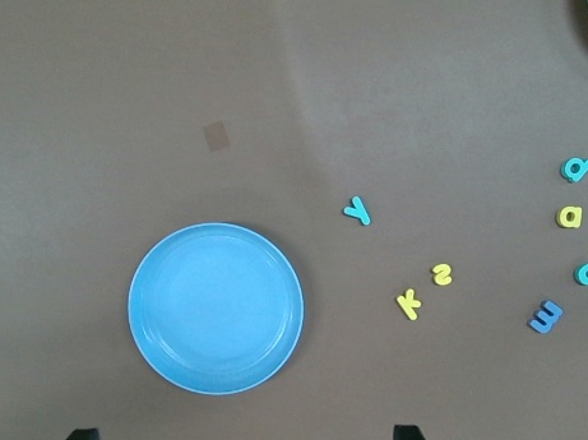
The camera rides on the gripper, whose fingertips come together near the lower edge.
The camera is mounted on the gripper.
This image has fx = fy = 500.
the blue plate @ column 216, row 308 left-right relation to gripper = left
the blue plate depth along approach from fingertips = 41.2 centimetres
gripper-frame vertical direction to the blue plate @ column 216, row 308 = down
